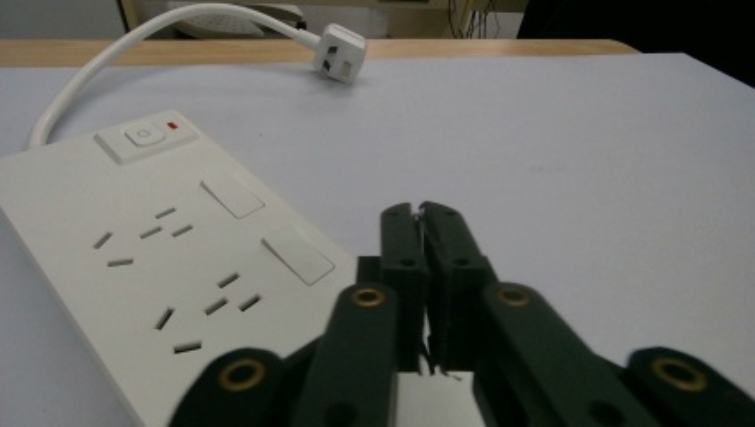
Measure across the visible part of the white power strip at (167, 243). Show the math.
Actual size ≈ 8.2 cm
Opposite edges: (68, 308), (258, 184)
Apparent size = √((258 − 68)² + (308 − 184)²) = 227 px
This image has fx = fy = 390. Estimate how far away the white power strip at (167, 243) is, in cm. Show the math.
Distance from the camera = focal length × actual size ÷ apparent size = 390 × 8.2 ÷ 227 = 14.1 cm
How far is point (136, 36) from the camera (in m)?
0.253
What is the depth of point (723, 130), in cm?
36.8
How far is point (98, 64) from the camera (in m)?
0.239
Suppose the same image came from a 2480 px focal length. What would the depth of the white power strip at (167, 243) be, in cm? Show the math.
Distance from the camera = focal length × actual size ÷ apparent size = 2480 × 8.2 ÷ 227 = 89.6 cm
